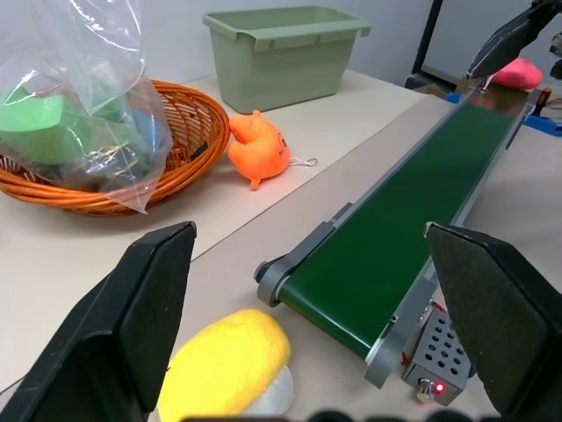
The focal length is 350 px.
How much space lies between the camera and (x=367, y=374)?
0.223 metres

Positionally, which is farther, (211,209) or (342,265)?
(211,209)

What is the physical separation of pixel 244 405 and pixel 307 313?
7.3cm

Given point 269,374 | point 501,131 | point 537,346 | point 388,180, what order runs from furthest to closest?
point 501,131 → point 388,180 → point 269,374 → point 537,346

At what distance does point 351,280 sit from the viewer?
0.267 meters

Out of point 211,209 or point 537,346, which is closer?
point 537,346

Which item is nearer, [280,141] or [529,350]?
[529,350]

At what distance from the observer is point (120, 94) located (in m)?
0.330

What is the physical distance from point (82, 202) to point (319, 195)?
26.7cm

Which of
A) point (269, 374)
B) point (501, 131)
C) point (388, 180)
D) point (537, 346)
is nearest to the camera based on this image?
point (537, 346)

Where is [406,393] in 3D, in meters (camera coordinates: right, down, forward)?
(0.096, 0.139, 0.262)

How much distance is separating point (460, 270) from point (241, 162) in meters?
0.358

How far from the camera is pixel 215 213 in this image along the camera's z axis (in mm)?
407

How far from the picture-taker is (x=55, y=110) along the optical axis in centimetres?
31.3

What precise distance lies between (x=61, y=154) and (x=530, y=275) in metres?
0.361

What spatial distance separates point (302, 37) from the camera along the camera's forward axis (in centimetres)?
50.8

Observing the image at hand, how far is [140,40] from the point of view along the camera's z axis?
331 millimetres

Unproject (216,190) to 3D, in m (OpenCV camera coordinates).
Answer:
(-0.081, -0.028, 0.436)

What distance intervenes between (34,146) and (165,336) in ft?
1.082

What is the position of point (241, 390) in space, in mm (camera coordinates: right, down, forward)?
(-26, 117, 226)

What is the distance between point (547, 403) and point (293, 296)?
0.198 metres

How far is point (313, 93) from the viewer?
2.114ft

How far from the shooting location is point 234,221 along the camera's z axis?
0.399m
